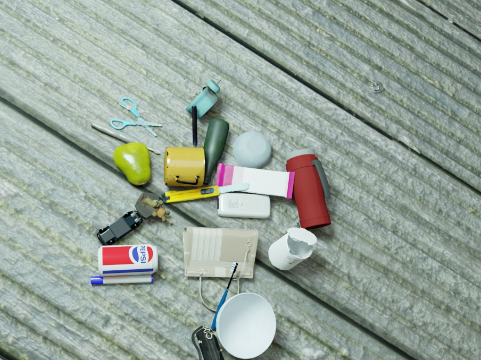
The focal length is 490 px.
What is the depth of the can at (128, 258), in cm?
112.4
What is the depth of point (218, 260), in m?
1.145
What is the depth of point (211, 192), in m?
1.216
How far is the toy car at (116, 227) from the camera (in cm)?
116.0
